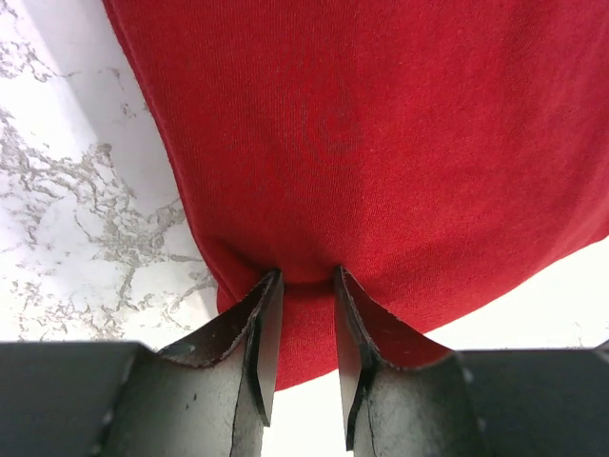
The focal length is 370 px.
Which is closest to the camera between point (x=113, y=288) and point (x=413, y=242)?
point (x=113, y=288)
What's the camera's distance to point (x=255, y=213) in metres? Digits only.
0.127
Which has the larger distance to the camera, point (x=159, y=180) or point (x=298, y=347)?
point (x=298, y=347)
